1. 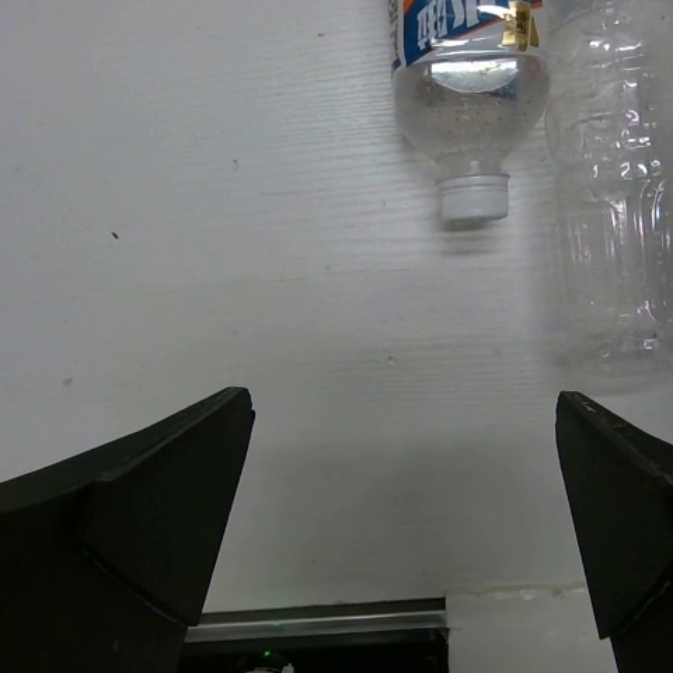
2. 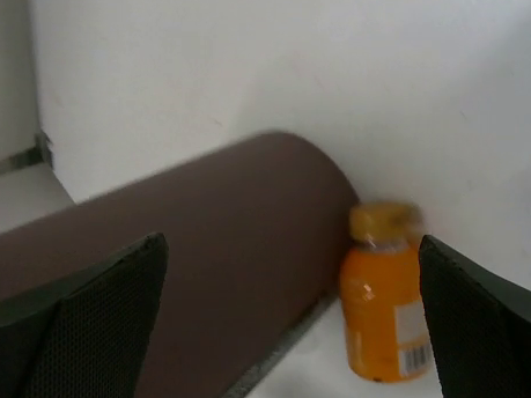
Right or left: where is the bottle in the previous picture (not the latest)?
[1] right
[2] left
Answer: 1
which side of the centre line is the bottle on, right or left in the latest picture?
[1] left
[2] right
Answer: 2
